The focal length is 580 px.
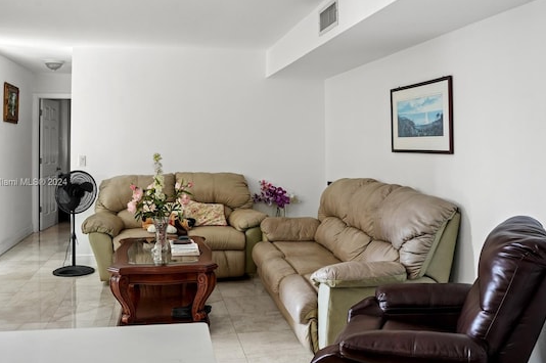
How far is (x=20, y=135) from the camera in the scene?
7.46 meters

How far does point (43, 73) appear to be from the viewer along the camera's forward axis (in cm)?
815

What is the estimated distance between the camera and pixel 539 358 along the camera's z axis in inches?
112

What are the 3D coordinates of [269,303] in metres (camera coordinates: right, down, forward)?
(-0.03, 0.98, 4.65)

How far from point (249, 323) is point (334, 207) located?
1.37m

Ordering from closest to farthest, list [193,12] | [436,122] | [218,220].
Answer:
1. [436,122]
2. [193,12]
3. [218,220]

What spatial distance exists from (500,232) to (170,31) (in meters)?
3.80

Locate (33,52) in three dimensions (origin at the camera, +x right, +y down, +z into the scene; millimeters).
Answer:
(-2692, -1446, 6446)

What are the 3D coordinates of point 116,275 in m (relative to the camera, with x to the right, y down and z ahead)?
(-1.03, 0.62, 3.77)

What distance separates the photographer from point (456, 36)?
12.1 feet

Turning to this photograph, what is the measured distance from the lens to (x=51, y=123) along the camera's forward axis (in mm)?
8705

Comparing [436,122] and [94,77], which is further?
[94,77]

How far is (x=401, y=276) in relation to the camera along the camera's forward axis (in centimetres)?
333

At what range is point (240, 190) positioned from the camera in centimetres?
603

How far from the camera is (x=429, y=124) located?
13.1 ft

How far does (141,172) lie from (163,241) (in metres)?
2.21

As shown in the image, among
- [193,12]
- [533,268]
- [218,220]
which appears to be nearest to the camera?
[533,268]

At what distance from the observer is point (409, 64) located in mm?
4354

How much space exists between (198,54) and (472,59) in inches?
139

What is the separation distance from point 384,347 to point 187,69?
15.4ft

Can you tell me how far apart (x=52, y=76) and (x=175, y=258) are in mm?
5266

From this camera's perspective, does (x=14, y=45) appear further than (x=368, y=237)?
Yes

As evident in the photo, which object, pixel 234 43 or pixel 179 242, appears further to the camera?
pixel 234 43
